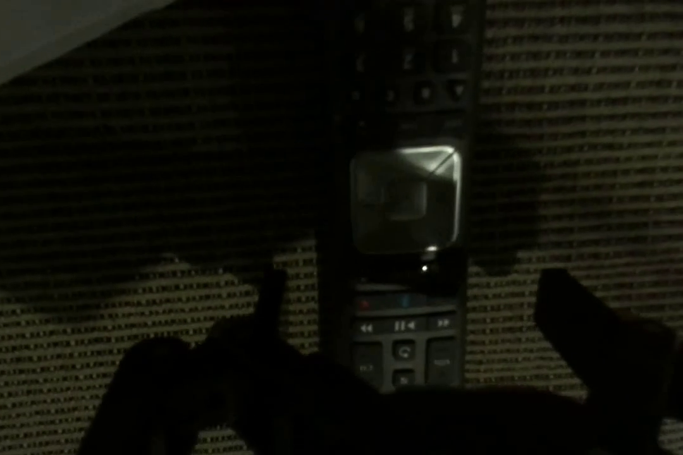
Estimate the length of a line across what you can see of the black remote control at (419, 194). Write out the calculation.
True span ~ 4.0 cm
Endpoints: (336, 191), (465, 196)
Apparent span = sqrt((465 - 336)**2 + (196 - 191)**2) = 129 px
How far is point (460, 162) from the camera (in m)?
0.14
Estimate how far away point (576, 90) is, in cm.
15.7
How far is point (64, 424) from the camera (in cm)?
17.7
